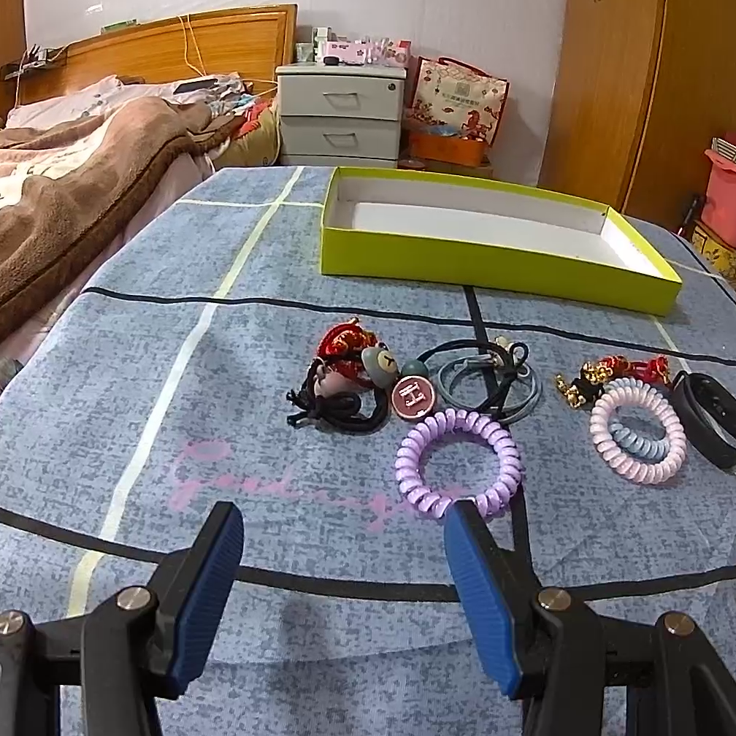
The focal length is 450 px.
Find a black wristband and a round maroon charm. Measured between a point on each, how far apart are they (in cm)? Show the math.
Black wristband: pixel (691, 397), depth: about 19.5 cm
Round maroon charm: pixel (415, 397), depth: about 19.7 cm
Offset across the image: about 16.3 cm
Depth offset = 19.7 - 19.5 = 0.2 cm
Distance = sqrt(offset across the image^2 + depth offset^2) = sqrt(16.3^2 + 0.2^2) = 16.3 cm
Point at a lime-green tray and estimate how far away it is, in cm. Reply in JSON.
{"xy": [496, 253], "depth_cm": 26.2}
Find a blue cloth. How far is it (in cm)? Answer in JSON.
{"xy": [330, 717], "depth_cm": 10.7}
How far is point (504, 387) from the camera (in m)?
0.193
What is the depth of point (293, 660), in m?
0.119
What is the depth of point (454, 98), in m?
1.337
